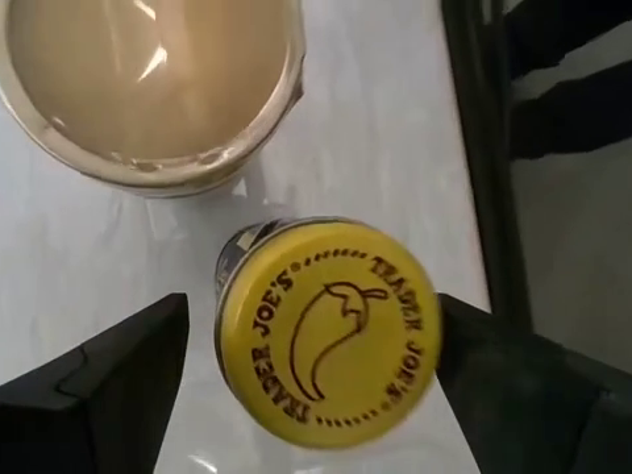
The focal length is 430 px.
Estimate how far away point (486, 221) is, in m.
0.219
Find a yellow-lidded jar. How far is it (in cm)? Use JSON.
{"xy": [327, 329], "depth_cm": 8.3}
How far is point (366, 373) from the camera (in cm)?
8.5
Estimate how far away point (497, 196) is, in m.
0.220
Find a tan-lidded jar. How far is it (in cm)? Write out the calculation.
Pixel: (149, 92)
Opposite edges: (1, 98), (299, 98)
Apparent span = 299 - 1 = 298 px
True span ≈ 5.6 cm
Depth = focal length · true span / apparent span = 430 · 5.6 / 298 = 8.1 cm
